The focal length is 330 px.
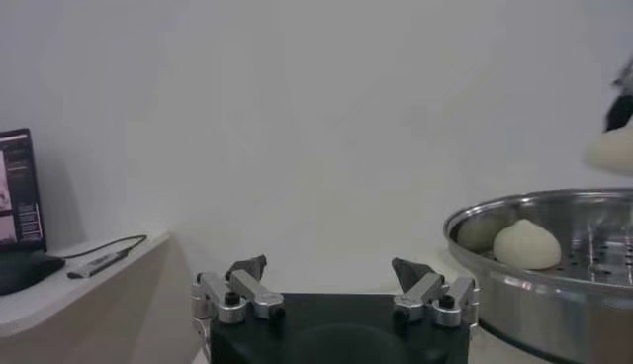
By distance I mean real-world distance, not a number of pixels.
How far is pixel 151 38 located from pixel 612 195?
795 millimetres

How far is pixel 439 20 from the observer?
1.991 feet

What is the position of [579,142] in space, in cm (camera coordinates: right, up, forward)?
(50.4, 7.8, 62.2)

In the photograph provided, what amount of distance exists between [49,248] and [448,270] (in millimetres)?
811

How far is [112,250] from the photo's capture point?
56.9 centimetres

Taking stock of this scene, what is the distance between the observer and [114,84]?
646 millimetres

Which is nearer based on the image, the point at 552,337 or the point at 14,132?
the point at 552,337

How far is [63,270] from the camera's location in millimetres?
522

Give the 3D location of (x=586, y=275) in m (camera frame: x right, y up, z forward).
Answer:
(0.311, -0.107, 0.374)

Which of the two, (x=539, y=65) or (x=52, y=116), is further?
(x=52, y=116)

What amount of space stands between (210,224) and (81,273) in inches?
10.00

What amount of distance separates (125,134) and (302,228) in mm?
412

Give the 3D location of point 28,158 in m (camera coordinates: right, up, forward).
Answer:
(-0.579, 0.049, 0.643)

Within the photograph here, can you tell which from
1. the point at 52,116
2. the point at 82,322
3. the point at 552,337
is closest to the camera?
the point at 552,337

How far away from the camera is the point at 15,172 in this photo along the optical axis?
0.642 meters

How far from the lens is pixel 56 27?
634 mm

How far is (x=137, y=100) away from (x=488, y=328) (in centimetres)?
69.8

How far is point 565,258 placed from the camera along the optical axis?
0.416m

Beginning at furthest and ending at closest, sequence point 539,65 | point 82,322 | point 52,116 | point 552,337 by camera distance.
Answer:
point 82,322 > point 52,116 > point 539,65 > point 552,337

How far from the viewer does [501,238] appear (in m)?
0.431

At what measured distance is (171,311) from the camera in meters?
0.733

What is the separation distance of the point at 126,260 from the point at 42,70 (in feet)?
1.443

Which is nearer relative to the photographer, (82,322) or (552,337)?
(552,337)
